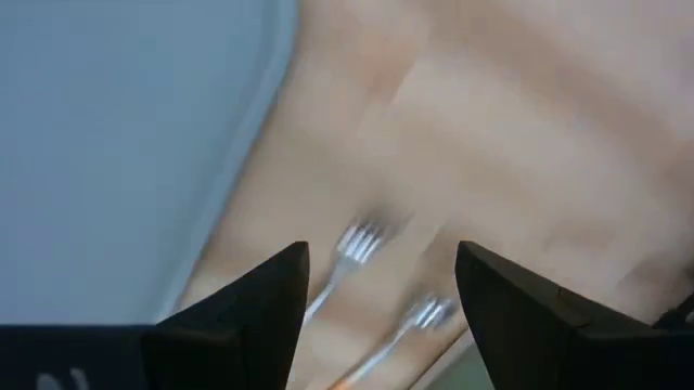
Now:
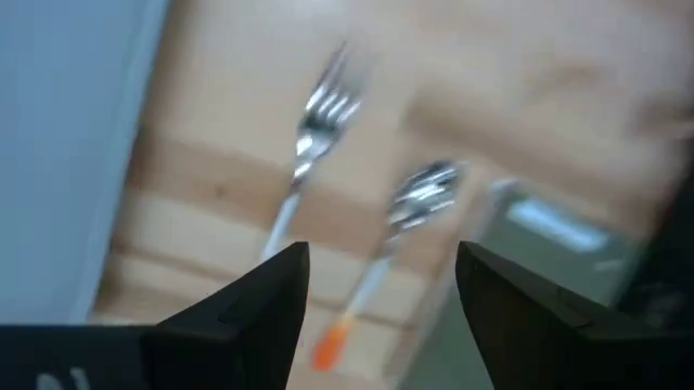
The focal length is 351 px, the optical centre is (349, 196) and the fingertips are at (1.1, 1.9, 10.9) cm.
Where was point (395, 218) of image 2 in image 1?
[403, 322]
